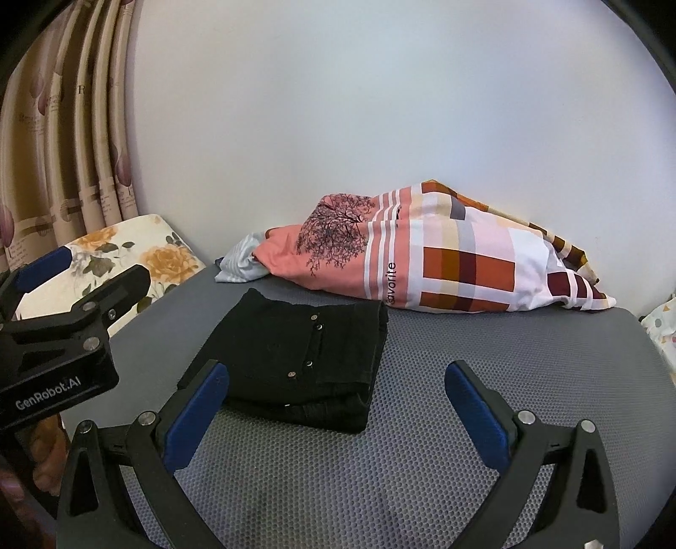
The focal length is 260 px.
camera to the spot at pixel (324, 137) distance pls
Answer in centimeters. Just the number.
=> 52.8
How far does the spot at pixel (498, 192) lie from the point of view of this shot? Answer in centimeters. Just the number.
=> 46.3
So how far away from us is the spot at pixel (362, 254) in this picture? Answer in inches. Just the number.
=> 17.7
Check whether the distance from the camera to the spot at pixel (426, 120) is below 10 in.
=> no
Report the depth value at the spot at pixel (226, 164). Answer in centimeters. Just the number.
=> 63.1
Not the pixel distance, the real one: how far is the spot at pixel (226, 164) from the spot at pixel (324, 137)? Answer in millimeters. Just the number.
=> 303
